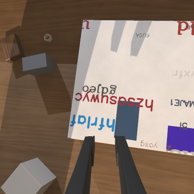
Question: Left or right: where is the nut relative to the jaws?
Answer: left

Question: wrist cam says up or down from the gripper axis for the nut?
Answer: Up, in its own frame.

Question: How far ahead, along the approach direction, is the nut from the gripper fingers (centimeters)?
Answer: That'd be 15.6 centimetres.

